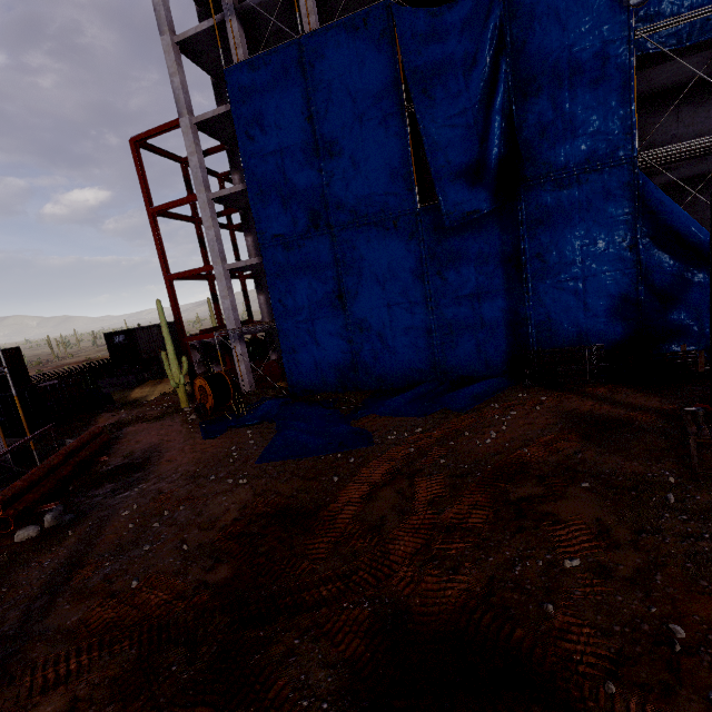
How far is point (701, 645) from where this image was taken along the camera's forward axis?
4.32 meters

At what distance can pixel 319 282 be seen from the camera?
57.3ft

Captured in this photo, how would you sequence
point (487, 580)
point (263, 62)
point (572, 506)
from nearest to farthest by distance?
point (487, 580)
point (572, 506)
point (263, 62)

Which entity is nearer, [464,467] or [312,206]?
[464,467]

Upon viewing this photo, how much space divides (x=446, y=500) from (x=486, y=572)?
210 cm

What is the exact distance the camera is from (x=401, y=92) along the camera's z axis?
14734 mm

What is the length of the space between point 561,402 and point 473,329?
487 cm

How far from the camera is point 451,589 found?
5.77 m

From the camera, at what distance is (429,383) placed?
1623 cm

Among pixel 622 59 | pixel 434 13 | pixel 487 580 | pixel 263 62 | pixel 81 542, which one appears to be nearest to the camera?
pixel 487 580

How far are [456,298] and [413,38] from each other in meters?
10.4

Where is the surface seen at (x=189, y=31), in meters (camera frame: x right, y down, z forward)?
(-8.75, -17.07, 18.73)

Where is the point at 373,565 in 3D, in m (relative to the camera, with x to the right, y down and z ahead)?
(0.31, 3.82, 6.49)

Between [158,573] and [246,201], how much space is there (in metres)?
20.6

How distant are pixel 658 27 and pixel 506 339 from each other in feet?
38.4

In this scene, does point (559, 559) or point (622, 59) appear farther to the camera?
point (622, 59)

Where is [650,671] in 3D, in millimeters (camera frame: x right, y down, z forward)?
(3435, 3682, 4156)

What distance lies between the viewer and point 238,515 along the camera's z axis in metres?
8.91

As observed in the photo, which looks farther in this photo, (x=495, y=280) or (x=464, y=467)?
(x=495, y=280)

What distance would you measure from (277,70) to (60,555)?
19.4 meters

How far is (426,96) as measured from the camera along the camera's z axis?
1427cm

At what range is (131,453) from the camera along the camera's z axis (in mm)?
14594

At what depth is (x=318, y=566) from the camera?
6762 mm
